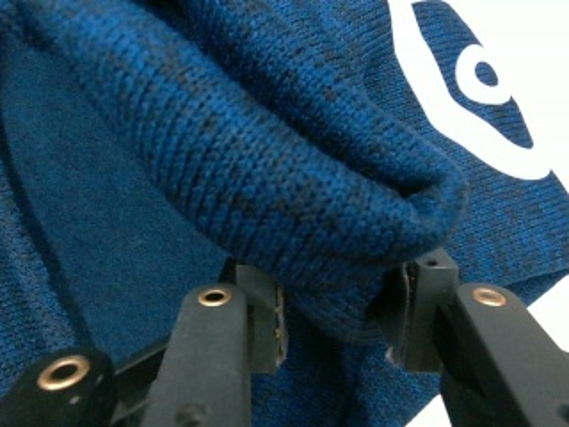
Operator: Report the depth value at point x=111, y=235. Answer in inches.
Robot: 4.5 in
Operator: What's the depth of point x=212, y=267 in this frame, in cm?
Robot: 11.2 cm
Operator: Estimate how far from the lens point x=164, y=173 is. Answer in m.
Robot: 0.075 m
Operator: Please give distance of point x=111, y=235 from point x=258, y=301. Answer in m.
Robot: 0.061 m
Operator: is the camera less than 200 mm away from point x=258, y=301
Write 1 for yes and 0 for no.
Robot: 1
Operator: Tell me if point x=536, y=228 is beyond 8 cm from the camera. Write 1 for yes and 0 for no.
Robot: 1
